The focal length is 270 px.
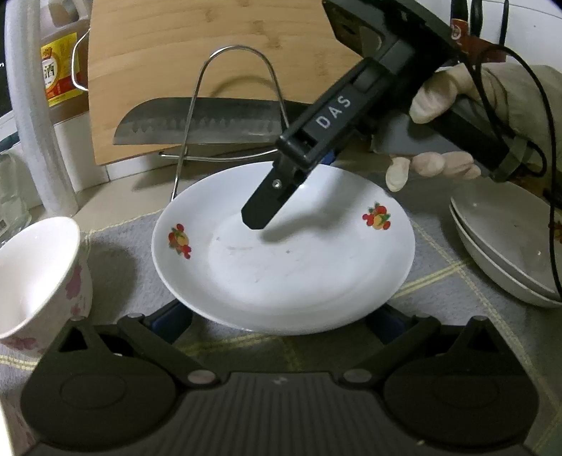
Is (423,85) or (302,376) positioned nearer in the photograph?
(302,376)

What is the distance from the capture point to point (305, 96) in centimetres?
26.8

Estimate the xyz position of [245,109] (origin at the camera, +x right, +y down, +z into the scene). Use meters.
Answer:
(-0.034, -0.117, 0.242)

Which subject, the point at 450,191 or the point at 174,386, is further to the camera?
the point at 450,191

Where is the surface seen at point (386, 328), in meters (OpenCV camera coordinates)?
(0.048, 0.045, 0.108)

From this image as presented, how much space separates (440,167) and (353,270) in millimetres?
90

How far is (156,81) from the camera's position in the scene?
0.707 feet

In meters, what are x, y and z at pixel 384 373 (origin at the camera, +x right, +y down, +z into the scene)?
(0.028, 0.039, 0.060)

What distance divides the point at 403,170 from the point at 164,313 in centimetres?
17.0

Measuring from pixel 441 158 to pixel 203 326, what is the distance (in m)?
0.18

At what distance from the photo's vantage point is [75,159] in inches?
10.85

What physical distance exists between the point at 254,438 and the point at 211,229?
172mm

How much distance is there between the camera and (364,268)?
16.2 cm

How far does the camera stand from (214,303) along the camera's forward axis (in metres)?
0.14

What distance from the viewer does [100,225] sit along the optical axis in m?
0.23

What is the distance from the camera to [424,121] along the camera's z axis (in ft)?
0.47

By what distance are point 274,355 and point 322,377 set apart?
0.258ft

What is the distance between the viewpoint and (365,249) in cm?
17.3

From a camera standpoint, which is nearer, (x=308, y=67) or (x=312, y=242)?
(x=312, y=242)

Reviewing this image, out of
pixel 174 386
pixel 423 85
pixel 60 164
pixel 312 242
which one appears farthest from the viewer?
pixel 60 164

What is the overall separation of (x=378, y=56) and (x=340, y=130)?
56 millimetres

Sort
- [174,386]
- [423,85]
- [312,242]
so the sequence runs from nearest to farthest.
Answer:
[174,386]
[423,85]
[312,242]

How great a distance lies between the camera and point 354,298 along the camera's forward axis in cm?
14.1
